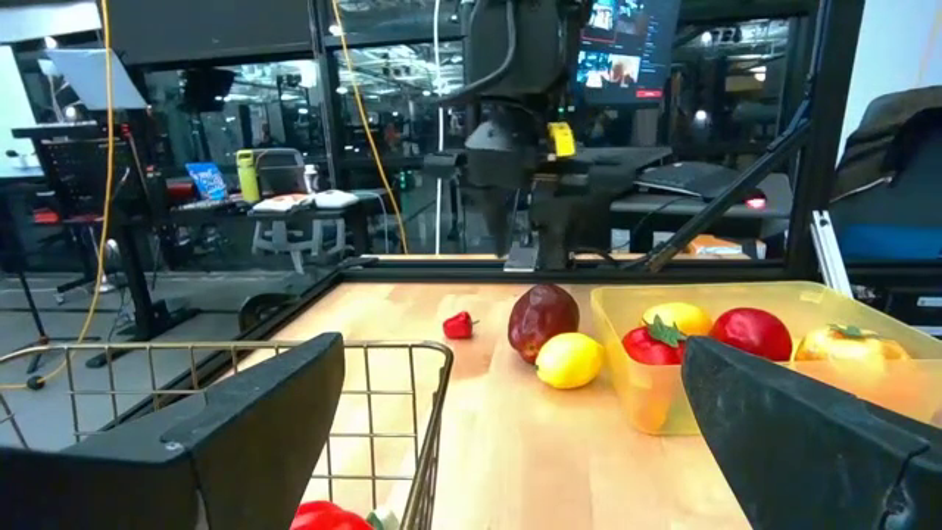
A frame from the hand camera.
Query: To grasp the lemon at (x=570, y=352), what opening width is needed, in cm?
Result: 6.1
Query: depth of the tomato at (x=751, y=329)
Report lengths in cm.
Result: 41.7
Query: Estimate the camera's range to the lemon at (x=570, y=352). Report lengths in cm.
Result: 44.9
